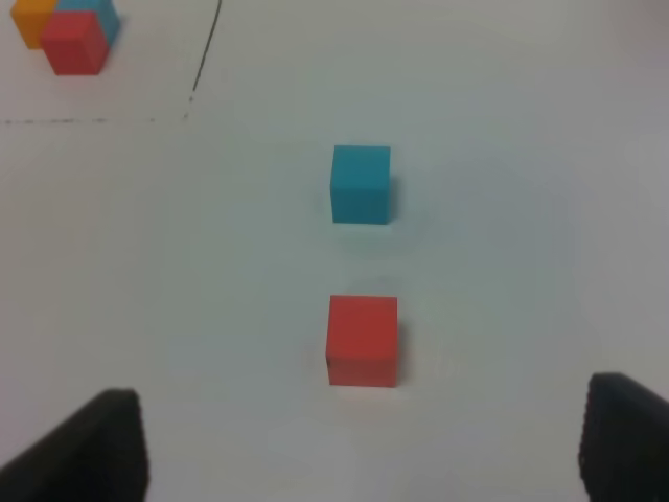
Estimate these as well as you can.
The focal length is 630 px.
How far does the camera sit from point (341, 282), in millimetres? Approx. 426 mm.
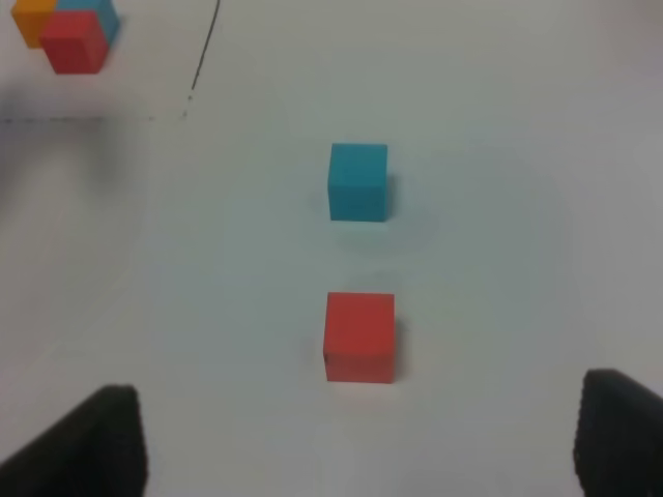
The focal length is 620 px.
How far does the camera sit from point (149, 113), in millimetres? Approx. 542 mm.
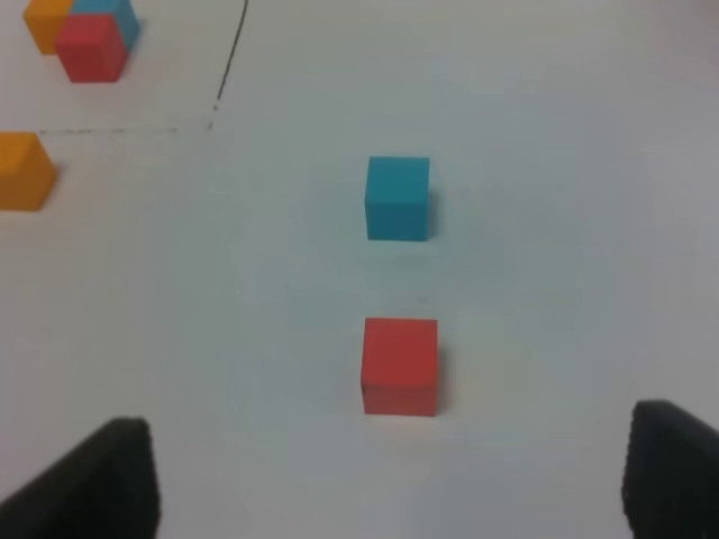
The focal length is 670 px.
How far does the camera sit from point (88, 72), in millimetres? Approx. 567 mm.
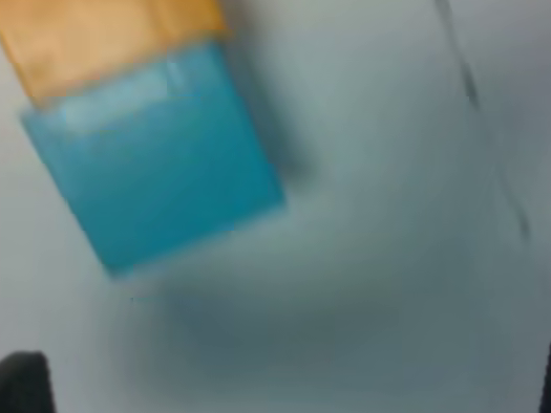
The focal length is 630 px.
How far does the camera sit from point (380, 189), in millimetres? Approx. 168 mm.
